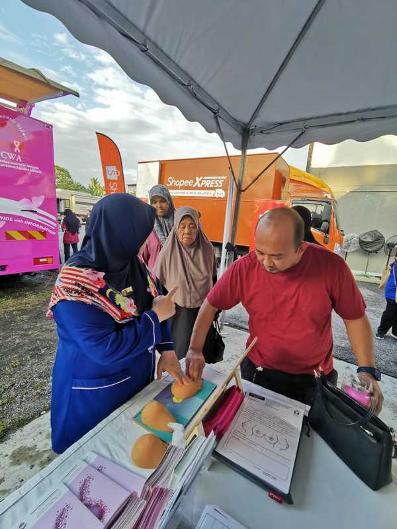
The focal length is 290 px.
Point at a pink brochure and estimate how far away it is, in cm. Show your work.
Pixel: (116, 473)
Edges: (86, 455), (142, 488)
Apparent size = √((142 − 86)² + (488 − 455)²) = 65 px
Physical size ≈ 14.8 cm
Depth = focal length × physical size / apparent size = 290 × 14.8 / 65 = 66.0 cm
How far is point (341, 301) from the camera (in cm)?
107.2
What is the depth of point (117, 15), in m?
1.098
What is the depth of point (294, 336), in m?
1.079
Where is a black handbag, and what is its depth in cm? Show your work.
Pixel: (214, 344)
Edges: (212, 363), (216, 320)
Apparent size = √((216 − 212)² + (363 − 320)²) = 43 px
Physical size ≈ 25.6 cm
Depth = focal length × physical size / apparent size = 290 × 25.6 / 43 = 172.7 cm
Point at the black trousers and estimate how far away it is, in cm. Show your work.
Pixel: (284, 381)
Edges: (241, 372), (335, 385)
Apparent size = √((335 − 241)² + (385 − 372)²) = 95 px
Physical size ≈ 35.3 cm
Depth = focal length × physical size / apparent size = 290 × 35.3 / 95 = 107.8 cm
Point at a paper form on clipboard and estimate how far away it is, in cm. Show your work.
Pixel: (264, 440)
Edges: (262, 395), (270, 487)
Apparent size = √((270 − 262)² + (487 − 395)²) = 92 px
Physical size ≈ 23.8 cm
Depth = focal length × physical size / apparent size = 290 × 23.8 / 92 = 75.0 cm
